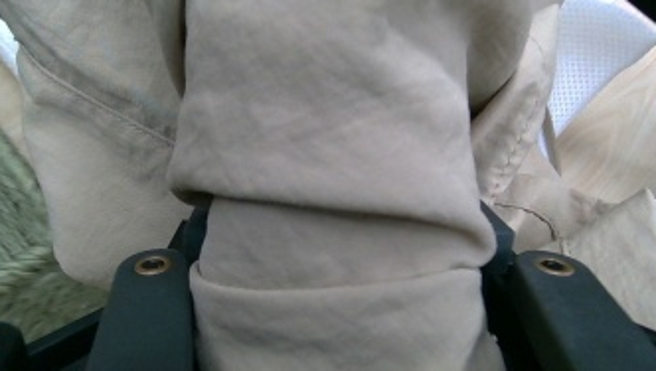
**Depth of the spot at pixel (295, 16) from the viewer, in meters? Leave out the unit.**
0.063

**Is the spot at pixel (230, 332) in excess of 0.04 m from the lens?**
yes

**So how far away from us is the tan garment at pixel (328, 139) in this picture, in meters? Leave out the unit.**
0.063

**what's the real distance the spot at pixel (230, 332) to the spot at pixel (295, 190)
(Unit: meters) Leave out the unit.**
0.024

**Estimate depth: the spot at pixel (295, 190). (Unit: meters) Leave out the unit.**
0.062

**Of the two, the spot at pixel (591, 137) and the spot at pixel (133, 306), which one is farther back?**
spot at pixel (591, 137)

